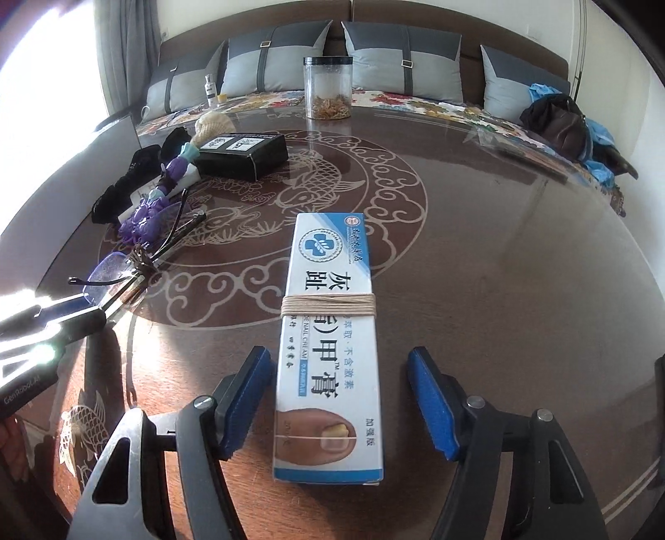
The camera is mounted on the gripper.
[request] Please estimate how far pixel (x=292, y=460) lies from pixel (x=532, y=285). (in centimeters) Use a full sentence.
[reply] Pixel (x=292, y=460) and pixel (x=532, y=285) sit about 19.3 cm from each other.
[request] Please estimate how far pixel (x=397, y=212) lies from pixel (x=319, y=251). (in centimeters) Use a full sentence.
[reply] Pixel (x=397, y=212) and pixel (x=319, y=251) sit about 10.0 cm from each other.
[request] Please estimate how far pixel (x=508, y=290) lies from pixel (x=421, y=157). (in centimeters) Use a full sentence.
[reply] Pixel (x=508, y=290) and pixel (x=421, y=157) sit about 20.5 cm from each other.
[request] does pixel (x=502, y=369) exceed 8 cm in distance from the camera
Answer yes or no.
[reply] yes
